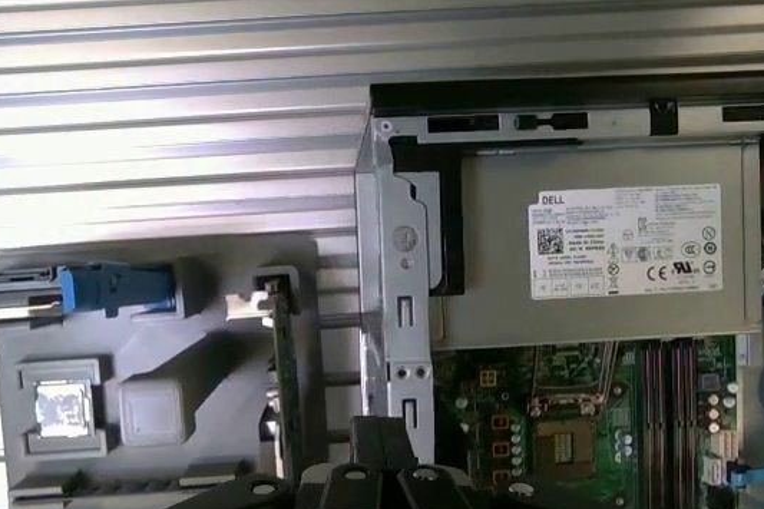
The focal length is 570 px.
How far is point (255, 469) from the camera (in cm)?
37.7
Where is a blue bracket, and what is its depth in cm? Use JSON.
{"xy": [96, 287], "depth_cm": 22.9}
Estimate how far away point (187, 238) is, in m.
0.376
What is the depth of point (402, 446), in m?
0.144
